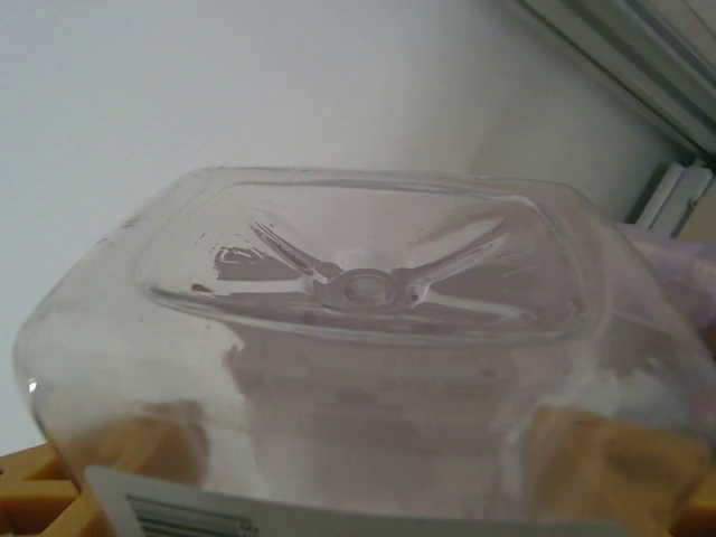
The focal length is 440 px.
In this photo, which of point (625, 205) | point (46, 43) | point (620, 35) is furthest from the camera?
point (625, 205)

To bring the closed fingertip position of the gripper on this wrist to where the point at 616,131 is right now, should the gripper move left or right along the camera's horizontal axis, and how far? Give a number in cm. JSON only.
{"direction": "right", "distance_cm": 28.1}

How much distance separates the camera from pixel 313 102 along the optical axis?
365mm

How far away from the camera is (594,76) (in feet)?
1.403

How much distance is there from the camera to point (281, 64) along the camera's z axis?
347 mm

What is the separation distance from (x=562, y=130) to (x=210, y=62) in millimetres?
345

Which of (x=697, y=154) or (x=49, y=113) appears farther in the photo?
(x=697, y=154)

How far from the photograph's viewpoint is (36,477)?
63 millimetres

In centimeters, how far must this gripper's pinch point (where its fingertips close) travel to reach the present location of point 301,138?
31.7

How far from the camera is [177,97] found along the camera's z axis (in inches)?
13.07

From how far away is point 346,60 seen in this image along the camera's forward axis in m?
0.361

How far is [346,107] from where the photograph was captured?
376 mm

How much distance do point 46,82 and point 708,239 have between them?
0.555 meters

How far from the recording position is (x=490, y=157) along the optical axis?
440 mm

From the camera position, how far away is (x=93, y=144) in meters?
0.326

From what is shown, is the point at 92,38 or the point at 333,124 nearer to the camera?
the point at 92,38

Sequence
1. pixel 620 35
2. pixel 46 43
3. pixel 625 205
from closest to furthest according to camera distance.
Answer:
pixel 46 43 → pixel 620 35 → pixel 625 205

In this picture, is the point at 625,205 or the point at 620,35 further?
the point at 625,205

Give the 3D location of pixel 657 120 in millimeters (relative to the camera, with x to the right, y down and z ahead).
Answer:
(288, -139, 416)

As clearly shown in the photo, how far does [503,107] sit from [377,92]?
133 mm

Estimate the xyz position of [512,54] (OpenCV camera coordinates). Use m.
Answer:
(0.146, -0.196, 0.406)

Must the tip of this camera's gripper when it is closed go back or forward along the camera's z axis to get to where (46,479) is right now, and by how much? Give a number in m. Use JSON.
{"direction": "back", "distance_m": 0.030}

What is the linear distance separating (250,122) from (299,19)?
8.7cm

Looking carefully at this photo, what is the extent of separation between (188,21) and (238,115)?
0.072 m

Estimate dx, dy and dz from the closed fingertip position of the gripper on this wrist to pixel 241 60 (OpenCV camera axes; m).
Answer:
(-0.089, -0.191, 0.243)

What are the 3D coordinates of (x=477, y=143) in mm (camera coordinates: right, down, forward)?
(119, -119, 430)
